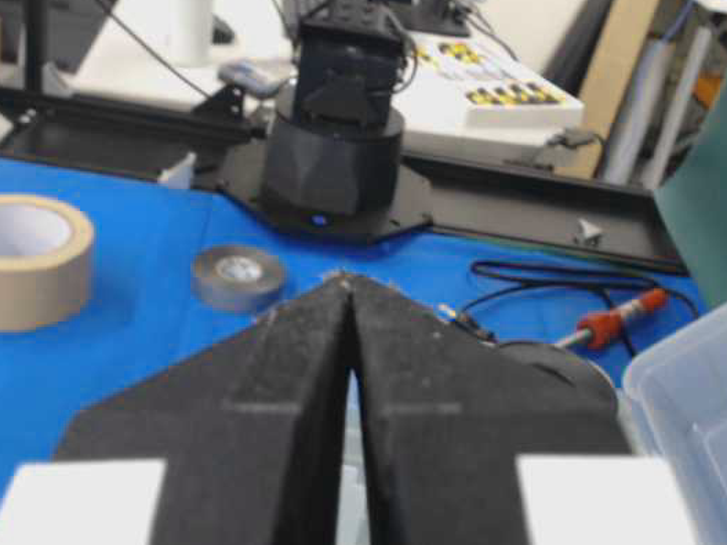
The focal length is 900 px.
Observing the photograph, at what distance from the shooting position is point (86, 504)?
7.7 centimetres

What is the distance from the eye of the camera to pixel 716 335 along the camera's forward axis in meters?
0.504

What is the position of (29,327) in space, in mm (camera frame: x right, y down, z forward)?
(-230, 38, 618)

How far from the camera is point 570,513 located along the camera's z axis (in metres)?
0.076

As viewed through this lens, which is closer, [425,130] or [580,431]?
[580,431]

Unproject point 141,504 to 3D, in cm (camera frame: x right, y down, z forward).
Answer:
(-1.9, 2.0, 7.7)

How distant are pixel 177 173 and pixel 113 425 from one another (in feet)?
2.549

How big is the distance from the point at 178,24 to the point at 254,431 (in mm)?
1082

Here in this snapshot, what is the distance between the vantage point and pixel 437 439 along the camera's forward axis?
0.084m

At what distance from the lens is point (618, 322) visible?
28.19 inches

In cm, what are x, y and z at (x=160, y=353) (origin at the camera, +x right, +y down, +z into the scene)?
(-14.0, 5.6, 61.7)

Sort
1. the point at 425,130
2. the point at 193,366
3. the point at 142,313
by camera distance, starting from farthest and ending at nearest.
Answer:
the point at 425,130, the point at 142,313, the point at 193,366

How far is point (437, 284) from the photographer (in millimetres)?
753

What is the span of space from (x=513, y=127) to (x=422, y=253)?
38.5cm

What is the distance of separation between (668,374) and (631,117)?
91.58 inches

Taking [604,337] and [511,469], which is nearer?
[511,469]

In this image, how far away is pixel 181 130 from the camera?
94.9 cm

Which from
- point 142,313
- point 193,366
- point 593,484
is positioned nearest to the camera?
point 593,484

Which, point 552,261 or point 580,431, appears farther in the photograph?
point 552,261

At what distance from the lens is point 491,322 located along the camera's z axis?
717 millimetres

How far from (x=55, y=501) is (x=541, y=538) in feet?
0.137

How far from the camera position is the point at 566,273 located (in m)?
0.801

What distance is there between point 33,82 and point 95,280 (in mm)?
467
